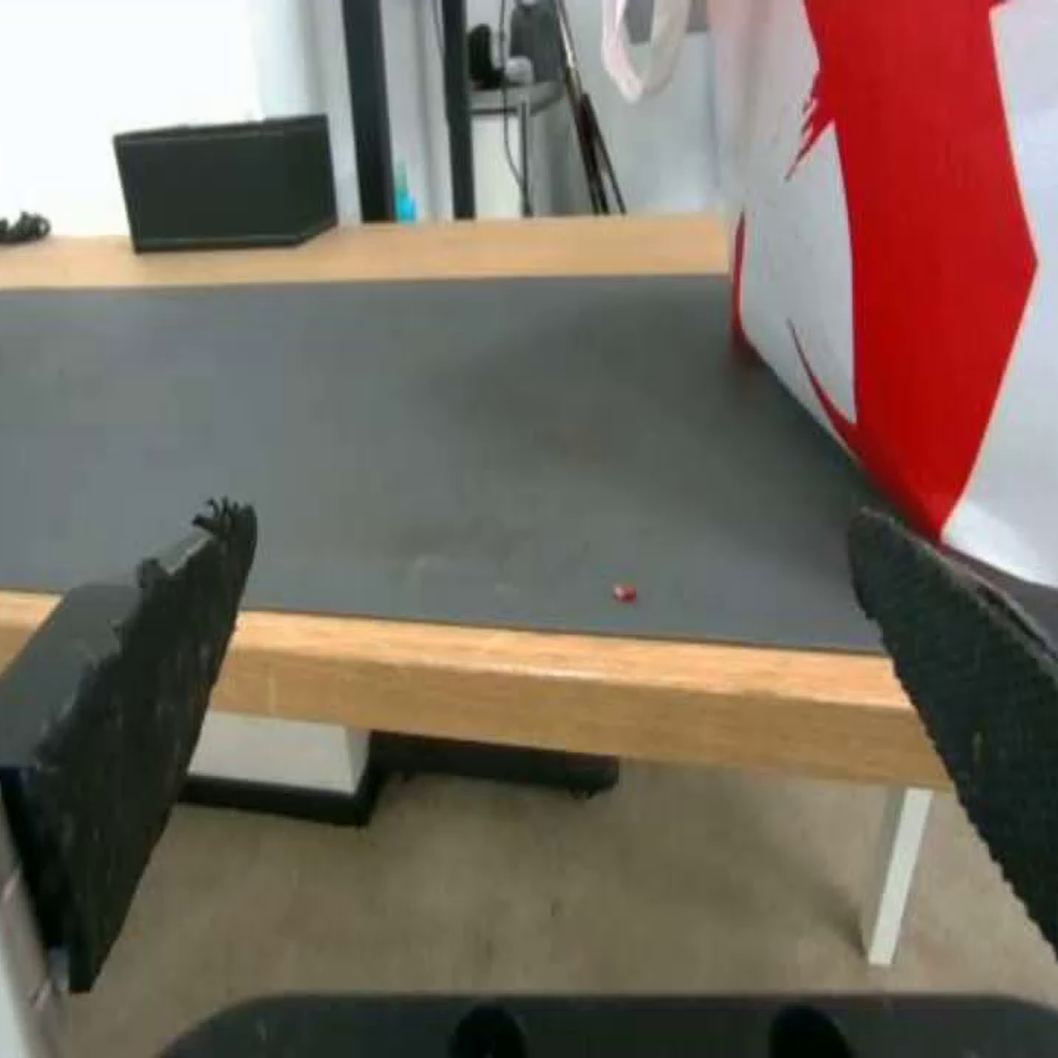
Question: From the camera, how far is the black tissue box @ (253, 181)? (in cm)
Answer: Looks like 76.5 centimeters.

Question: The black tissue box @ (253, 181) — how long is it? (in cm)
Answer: I'd put the black tissue box @ (253, 181) at 22.8 centimeters.

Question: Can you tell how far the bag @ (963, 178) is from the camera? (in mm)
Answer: I'd estimate 192 millimeters.

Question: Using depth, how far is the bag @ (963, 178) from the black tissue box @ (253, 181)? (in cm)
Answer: Just about 72.3 centimeters.

